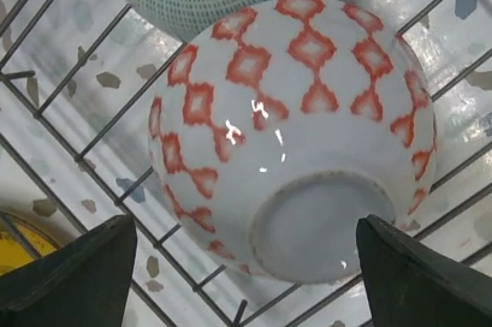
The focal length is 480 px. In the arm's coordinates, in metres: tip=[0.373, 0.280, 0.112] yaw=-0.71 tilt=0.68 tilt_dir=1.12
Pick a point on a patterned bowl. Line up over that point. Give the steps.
Patterned bowl: pixel (291, 119)
Spot straight below the gripper: (244, 226)
Gap right in the picture ~ 0.013 m
Gap up in the picture ~ 0.034 m
Picture right, in the arm's axes = (cos(yaw), sin(yaw)) = (cos(-0.71), sin(-0.71)) = (0.758, -0.652)
Picture up, in the arm's axes = (-sin(yaw), cos(yaw)) = (0.652, 0.758)
Move = gap right * picture right + gap up * picture up = 0.013 * (0.758, -0.652) + 0.034 * (0.652, 0.758) = (0.032, 0.017) m
Target = tip + move = (0.373, 0.280) + (0.032, 0.017) = (0.405, 0.297) m
Distance to move = sqrt(0.032**2 + 0.017**2) = 0.036 m
Lined up before the move (within 0.02 m)? 0.036 >= 0.02, so no
